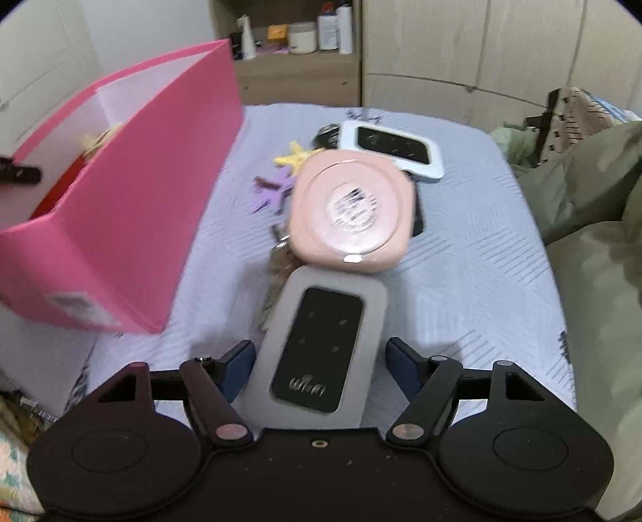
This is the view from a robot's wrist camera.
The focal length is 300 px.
Query: If the image were rotated a full 360 degrees, which side would the pink box near (101, 262) be on, left or right?
Result: Left
Query: Poking the pink box near (101, 262) so it moves toward the image's vertical centre line: left or right side?
Result: Left
